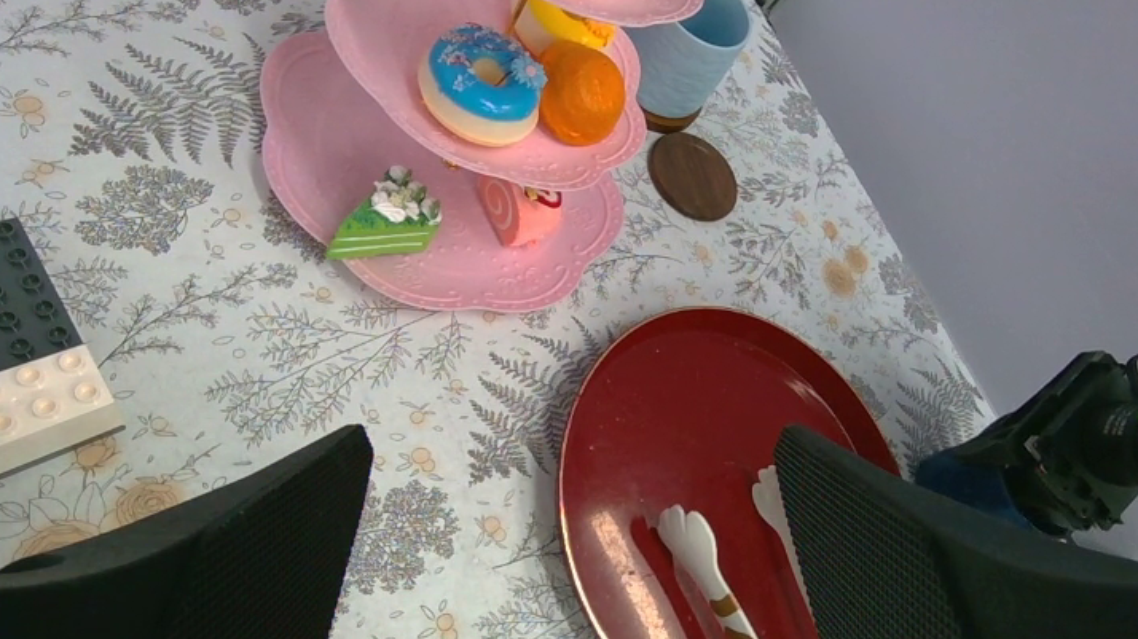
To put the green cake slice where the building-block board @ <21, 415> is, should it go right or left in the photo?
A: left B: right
A

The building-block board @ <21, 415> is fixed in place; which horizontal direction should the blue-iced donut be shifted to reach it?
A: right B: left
B

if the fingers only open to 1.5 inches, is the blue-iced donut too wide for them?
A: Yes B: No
A

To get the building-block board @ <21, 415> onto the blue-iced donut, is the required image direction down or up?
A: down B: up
B

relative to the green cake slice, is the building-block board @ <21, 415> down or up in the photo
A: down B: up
A

